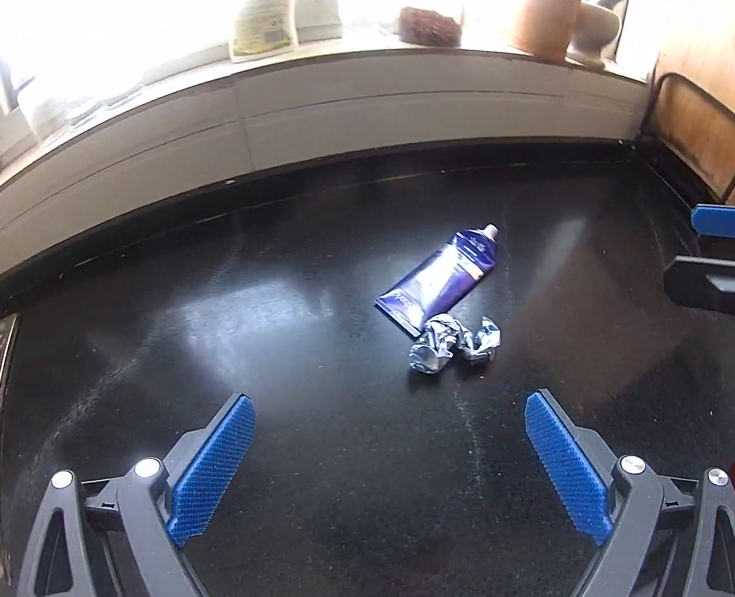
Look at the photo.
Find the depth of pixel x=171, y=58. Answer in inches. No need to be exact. 12 in
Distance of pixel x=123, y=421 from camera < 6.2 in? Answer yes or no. No
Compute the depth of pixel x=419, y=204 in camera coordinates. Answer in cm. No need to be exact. 41 cm
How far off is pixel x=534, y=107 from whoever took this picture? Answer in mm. 411 mm
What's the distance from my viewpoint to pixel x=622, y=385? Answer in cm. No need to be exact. 26 cm
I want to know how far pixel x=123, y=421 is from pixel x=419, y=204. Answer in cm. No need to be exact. 41 cm
